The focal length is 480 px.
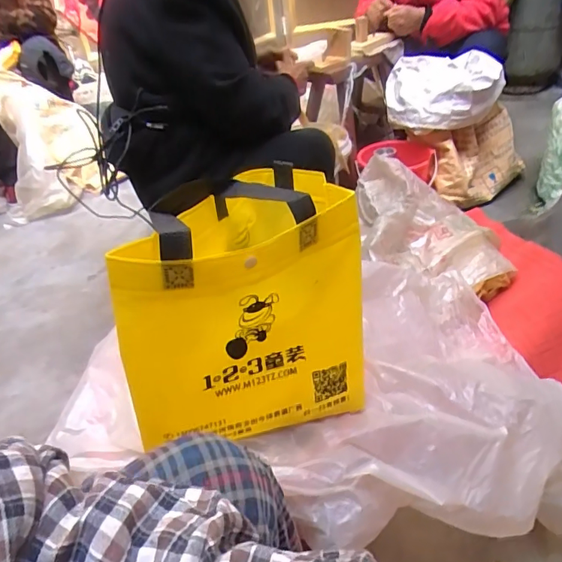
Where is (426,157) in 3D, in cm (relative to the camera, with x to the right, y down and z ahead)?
(43.6, -36.8, 142.2)

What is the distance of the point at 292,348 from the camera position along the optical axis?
0.48 metres

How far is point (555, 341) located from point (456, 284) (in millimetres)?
203

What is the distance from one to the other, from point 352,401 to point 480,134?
120.9cm

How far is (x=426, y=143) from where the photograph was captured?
1427mm

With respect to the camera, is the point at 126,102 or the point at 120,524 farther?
the point at 126,102

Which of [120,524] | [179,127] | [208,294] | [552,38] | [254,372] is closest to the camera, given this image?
[120,524]

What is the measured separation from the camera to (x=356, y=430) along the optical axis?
50.3 cm

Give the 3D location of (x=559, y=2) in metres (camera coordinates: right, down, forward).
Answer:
(1.275, -1.275, 2.182)

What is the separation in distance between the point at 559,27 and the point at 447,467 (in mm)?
2497

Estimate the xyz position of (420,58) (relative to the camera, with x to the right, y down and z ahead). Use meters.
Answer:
(0.438, -0.697, 1.493)

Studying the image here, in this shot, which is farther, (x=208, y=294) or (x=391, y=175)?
(x=391, y=175)

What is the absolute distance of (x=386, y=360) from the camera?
1.964 feet

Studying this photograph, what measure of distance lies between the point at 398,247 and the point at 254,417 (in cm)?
69.6

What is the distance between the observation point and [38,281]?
4.487 ft

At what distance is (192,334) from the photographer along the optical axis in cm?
40.5

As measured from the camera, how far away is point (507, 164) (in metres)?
1.47

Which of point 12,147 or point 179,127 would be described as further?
point 12,147

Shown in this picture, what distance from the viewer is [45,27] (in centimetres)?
217.8

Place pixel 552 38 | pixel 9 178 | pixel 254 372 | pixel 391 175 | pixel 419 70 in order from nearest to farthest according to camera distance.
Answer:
pixel 254 372
pixel 391 175
pixel 419 70
pixel 9 178
pixel 552 38

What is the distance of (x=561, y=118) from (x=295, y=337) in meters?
1.28

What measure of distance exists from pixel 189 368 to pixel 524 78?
2.46 meters

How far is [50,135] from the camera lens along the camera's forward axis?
6.324 feet
